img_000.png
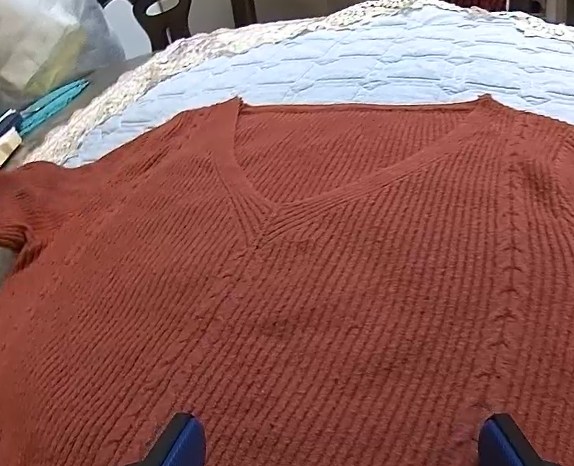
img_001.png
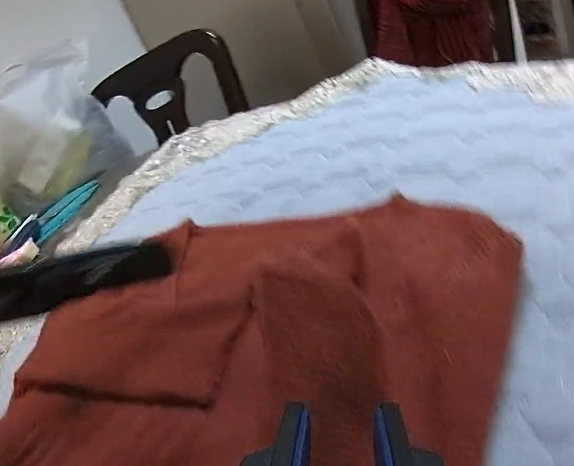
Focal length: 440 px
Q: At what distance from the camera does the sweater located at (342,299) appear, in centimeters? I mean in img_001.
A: 16.3 cm
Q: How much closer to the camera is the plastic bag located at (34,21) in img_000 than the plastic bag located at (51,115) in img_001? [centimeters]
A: 12.7 cm
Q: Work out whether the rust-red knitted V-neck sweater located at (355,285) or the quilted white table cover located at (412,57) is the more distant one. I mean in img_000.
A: The quilted white table cover
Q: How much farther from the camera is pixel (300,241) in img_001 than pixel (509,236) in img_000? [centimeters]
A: 11.5 cm
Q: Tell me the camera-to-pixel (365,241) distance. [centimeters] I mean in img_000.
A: 18.9 cm
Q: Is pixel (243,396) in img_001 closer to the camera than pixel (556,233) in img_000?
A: No
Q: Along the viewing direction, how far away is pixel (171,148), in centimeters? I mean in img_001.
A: 70.3 cm
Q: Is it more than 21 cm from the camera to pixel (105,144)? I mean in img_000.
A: Yes
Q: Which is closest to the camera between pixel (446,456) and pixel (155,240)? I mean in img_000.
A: Pixel (446,456)
